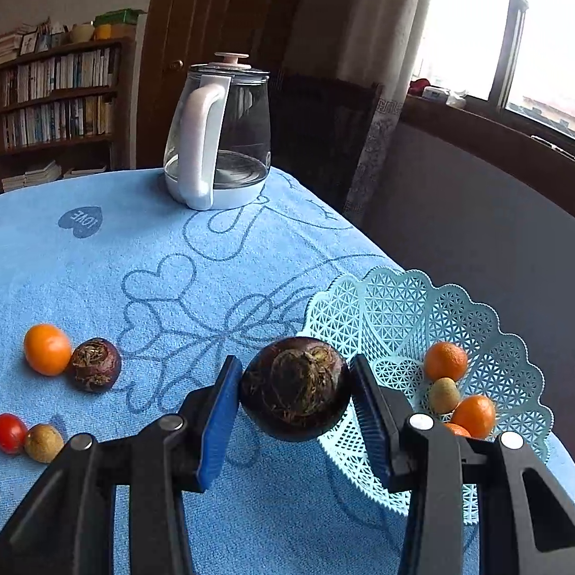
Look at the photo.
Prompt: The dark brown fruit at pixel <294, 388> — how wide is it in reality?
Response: 0.039 meters

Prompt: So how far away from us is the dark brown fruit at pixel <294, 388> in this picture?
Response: 0.099 meters

